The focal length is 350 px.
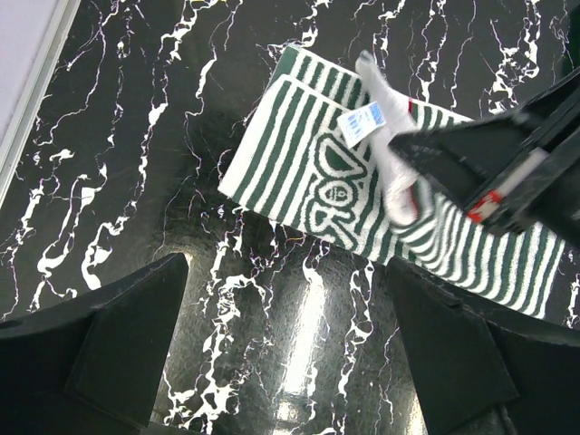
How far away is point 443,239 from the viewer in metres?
0.37

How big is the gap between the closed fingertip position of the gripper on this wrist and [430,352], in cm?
6.4

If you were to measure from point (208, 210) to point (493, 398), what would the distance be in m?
0.33

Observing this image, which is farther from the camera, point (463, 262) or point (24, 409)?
point (463, 262)

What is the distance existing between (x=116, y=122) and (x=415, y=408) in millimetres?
438

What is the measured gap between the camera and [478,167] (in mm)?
216

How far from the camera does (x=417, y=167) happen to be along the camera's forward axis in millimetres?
246

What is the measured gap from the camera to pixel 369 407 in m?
0.37

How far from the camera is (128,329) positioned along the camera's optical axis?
9.6 cm

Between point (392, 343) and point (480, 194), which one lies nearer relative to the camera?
point (480, 194)

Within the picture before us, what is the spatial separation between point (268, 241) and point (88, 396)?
0.975 feet

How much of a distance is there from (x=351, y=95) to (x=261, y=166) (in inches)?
5.35

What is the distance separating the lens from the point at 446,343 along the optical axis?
3.79 inches

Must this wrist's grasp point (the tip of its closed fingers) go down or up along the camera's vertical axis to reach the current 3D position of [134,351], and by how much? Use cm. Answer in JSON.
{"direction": "down", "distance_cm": 1.8}

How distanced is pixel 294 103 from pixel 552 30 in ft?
1.20

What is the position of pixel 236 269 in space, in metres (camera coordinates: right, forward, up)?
(-0.056, 0.366, -0.050)

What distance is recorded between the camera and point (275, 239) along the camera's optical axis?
37.5cm

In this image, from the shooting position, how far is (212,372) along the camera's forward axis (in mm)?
352

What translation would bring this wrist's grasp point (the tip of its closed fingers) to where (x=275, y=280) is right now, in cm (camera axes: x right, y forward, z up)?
(-1.4, 22.1, -4.3)

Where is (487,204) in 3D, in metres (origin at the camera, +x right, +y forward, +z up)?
(0.110, 0.197, 0.009)

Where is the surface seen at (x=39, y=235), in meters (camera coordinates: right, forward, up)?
(-0.248, 0.344, -0.014)

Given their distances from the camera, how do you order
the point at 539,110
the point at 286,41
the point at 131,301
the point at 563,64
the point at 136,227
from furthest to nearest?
the point at 563,64
the point at 286,41
the point at 136,227
the point at 539,110
the point at 131,301

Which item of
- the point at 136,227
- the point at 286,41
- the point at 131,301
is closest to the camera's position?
the point at 131,301

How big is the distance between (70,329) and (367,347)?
0.35 m

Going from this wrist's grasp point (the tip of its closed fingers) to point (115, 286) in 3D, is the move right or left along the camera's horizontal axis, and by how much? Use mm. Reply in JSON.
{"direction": "left", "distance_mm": 49}

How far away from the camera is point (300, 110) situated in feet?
1.23

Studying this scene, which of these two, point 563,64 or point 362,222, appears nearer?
point 362,222
